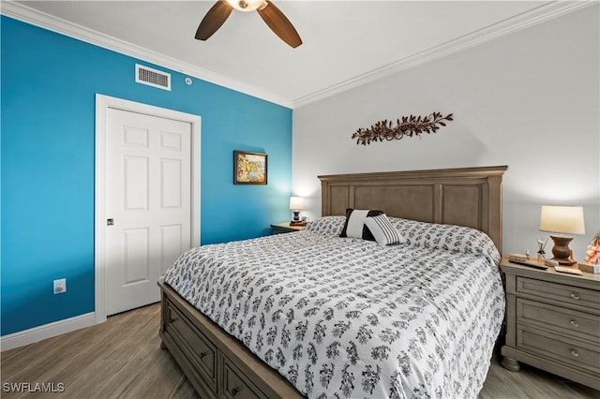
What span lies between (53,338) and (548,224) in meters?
3.96

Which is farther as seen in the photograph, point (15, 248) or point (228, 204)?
point (228, 204)

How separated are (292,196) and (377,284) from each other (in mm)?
2976

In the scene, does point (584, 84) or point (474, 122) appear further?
point (474, 122)

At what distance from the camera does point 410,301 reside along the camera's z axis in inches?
43.6

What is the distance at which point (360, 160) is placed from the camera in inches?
130

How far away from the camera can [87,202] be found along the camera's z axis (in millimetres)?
2350

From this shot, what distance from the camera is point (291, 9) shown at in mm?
2018

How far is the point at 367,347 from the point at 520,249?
2.13m

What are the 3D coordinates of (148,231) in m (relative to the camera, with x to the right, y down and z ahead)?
(-1.63, 0.35, 2.78)

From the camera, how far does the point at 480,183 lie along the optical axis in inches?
91.2

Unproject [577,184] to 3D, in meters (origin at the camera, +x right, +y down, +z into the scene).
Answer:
(2.09, -0.12, 1.95)

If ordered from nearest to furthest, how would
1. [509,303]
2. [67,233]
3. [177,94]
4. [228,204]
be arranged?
1. [509,303]
2. [67,233]
3. [177,94]
4. [228,204]

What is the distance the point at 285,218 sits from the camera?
4.12 meters

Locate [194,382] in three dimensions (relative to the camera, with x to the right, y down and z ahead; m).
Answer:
(-0.63, 1.09, 1.54)

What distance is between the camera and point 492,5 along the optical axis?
200 cm

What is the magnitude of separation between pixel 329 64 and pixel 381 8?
0.93 metres

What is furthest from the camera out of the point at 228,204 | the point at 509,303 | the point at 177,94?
the point at 228,204

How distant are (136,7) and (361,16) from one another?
1.78 metres

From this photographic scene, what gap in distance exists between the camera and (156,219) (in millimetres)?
2826

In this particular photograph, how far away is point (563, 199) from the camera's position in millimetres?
1996

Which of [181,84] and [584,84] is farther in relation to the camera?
[181,84]

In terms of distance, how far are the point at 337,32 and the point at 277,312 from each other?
7.76 ft
